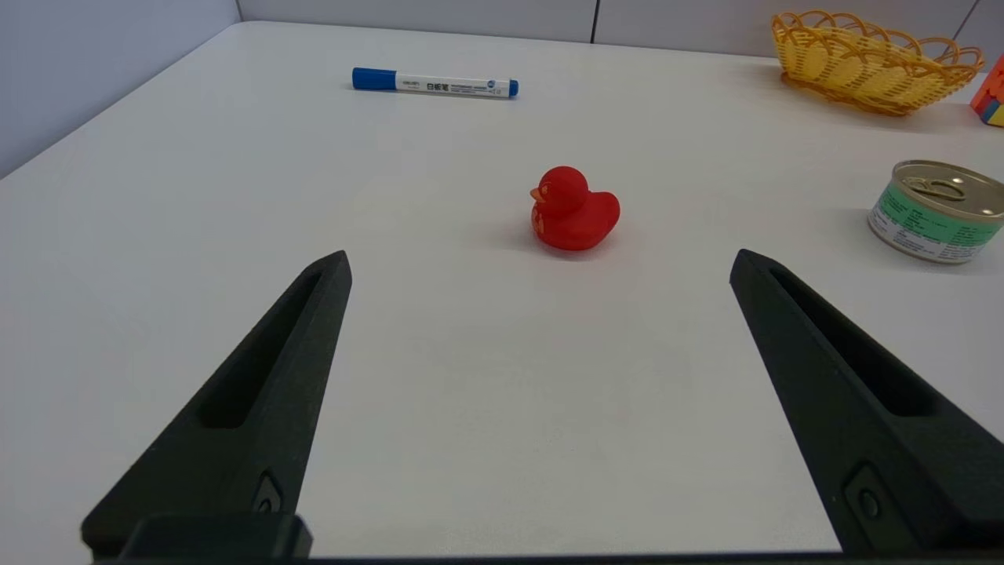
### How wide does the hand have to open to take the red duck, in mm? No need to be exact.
47 millimetres.

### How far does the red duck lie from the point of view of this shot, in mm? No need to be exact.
277 millimetres.

